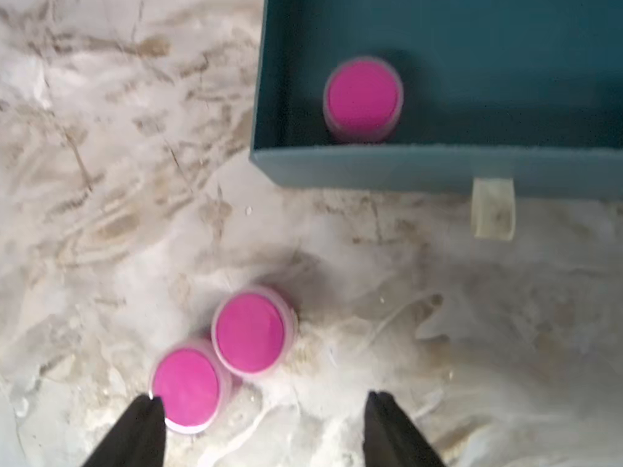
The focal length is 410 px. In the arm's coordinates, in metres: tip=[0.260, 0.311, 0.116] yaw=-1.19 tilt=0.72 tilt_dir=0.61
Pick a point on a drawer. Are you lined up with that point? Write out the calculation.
Drawer: pixel (615, 50)
Spot straight below the gripper: (312, 346)
Error right in the image ≈ 0.146 m
Error up in the image ≈ 0.127 m
Image right, in the arm's axes = (cos(yaw), sin(yaw)) = (cos(-1.19), sin(-1.19)) = (0.372, -0.928)
Image up, in the arm's axes = (-sin(yaw), cos(yaw)) = (0.928, 0.372)
Move = error right × image right + error up × image up = 0.146 × (0.372, -0.928) + 0.127 × (0.928, 0.372) = (0.172, -0.088) m
Target = tip + move = (0.260, 0.311) + (0.172, -0.088) = (0.432, 0.223) m
Length of the move = √(0.172² + (-0.088)²) = 0.193 m
Lined up (within 0.02 m)? 0.193 ≥ 0.02, so no
